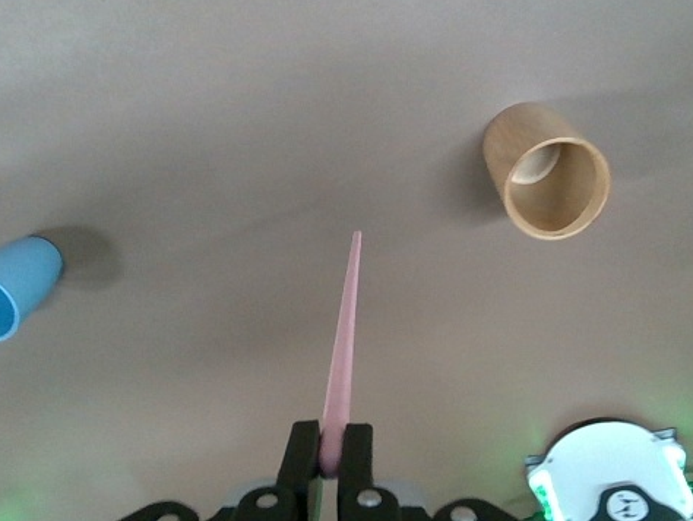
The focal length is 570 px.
Prompt: From the camera, how far is the spot at (253, 439)?
Response: 741 millimeters

Prompt: Say how much deeper the spot at (519, 239) sits than the spot at (388, 518).
Response: 468 millimeters

Prompt: Estimate the true distance between the spot at (657, 128) and the spot at (686, 117).
Response: 27 millimeters

Prompt: How far off is the spot at (657, 128) from whoever took this picture?
Response: 514 millimeters

Prompt: Could you work out the distance between the spot at (391, 141) and the spot at (519, 239)?
Response: 169 millimeters

Prompt: How far is the spot at (686, 117) from me, looking through this camera?
Response: 508 millimeters

